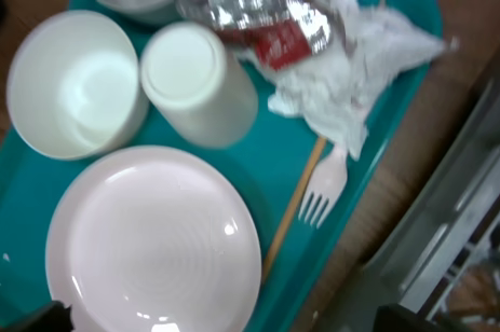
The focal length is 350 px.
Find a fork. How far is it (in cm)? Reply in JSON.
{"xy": [324, 189], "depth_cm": 26.5}
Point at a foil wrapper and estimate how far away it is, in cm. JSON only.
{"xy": [283, 27], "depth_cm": 23.0}
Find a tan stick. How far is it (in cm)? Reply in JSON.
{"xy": [322, 141], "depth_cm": 27.3}
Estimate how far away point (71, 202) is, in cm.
30.3
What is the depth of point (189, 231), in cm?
29.3
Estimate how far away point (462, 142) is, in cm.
21.2
